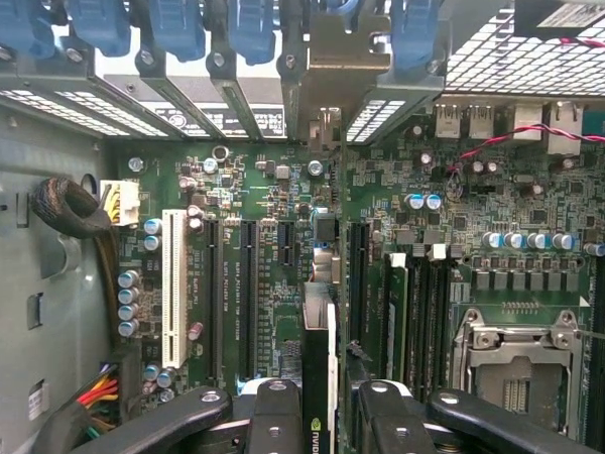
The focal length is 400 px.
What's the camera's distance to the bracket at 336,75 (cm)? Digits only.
11.2
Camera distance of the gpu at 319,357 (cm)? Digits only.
12.4
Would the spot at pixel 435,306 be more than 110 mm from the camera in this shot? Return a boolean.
true
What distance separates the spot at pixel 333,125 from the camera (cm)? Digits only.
15.8
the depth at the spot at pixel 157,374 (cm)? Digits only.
22.3
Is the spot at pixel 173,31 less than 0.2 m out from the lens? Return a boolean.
true
